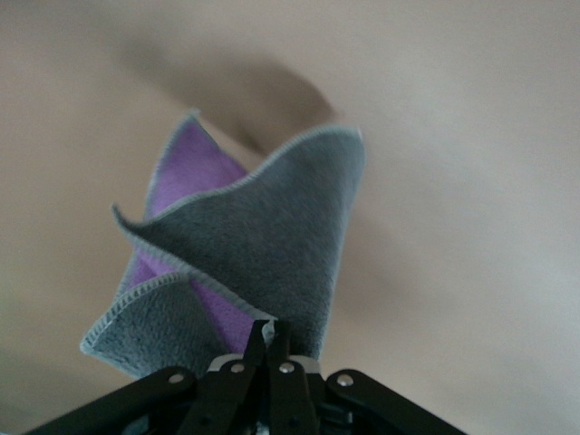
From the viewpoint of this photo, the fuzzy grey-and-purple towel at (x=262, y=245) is 19.7 cm away.
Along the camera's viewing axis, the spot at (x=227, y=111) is 33.1 cm out.
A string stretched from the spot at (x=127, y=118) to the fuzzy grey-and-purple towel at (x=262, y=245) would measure 22.1 cm.
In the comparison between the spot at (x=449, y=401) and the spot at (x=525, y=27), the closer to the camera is the spot at (x=525, y=27).
